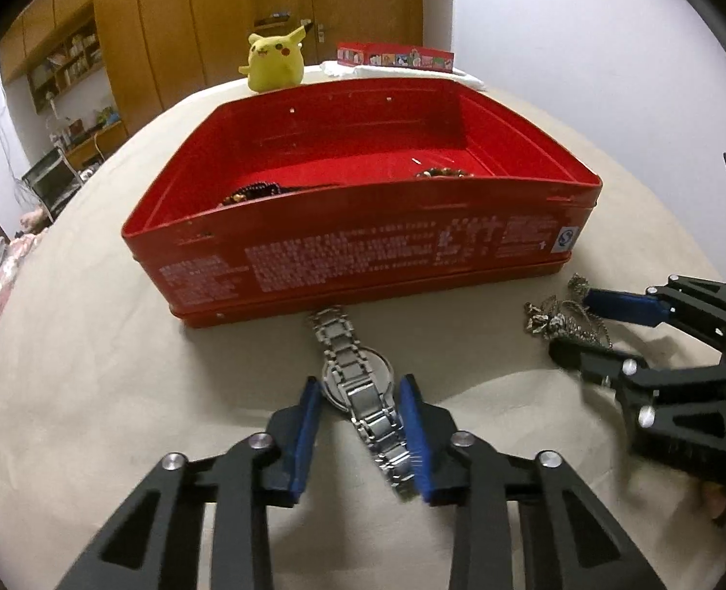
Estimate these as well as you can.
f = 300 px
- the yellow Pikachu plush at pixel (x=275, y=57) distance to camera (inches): 17.5
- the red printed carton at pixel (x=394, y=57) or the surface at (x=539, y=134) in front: surface at (x=539, y=134)
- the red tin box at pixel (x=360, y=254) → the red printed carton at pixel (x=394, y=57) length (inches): 26.1
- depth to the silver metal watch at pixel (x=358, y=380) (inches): 4.6
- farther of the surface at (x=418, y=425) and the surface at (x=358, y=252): surface at (x=358, y=252)
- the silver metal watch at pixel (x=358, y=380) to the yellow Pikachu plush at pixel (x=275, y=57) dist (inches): 25.2
